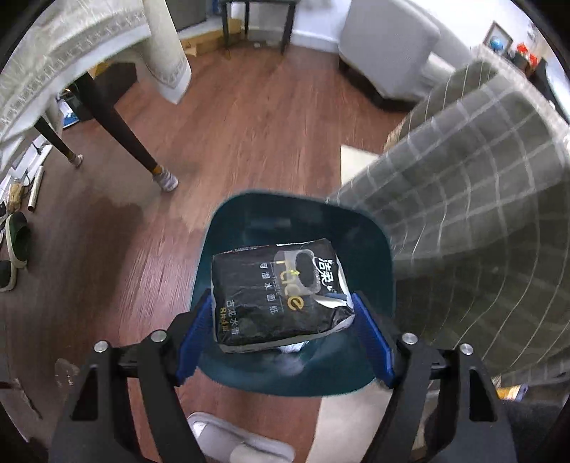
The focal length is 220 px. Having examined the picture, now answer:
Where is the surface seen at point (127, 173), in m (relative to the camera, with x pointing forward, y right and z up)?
(0.564, -0.514, 0.206)

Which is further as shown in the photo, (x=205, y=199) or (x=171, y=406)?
(x=205, y=199)

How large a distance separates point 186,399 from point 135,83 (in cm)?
144.0

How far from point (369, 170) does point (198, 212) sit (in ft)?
1.42

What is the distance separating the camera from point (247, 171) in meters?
0.61

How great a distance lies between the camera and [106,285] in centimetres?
43.3

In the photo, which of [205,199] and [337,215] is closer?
[337,215]

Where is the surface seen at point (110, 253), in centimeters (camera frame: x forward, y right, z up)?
(46.6, -47.8, -4.7)

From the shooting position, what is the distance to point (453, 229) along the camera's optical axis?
17.5 cm

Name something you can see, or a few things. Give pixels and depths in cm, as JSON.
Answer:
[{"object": "black tissue pack", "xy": [270, 285], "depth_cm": 10.5}, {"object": "grey checked cushion", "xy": [463, 221], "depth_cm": 16.2}, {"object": "dark teal trash bin", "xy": [249, 221], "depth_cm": 31.4}]

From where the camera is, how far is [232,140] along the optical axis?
0.65 metres

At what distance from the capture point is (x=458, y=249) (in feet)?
0.55

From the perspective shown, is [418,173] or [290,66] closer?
[418,173]

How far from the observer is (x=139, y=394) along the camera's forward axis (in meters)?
0.34

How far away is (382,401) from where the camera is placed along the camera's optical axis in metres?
0.40

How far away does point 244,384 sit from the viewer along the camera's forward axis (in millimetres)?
186

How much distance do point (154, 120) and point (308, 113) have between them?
0.61 m

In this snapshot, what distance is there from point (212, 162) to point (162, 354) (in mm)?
630
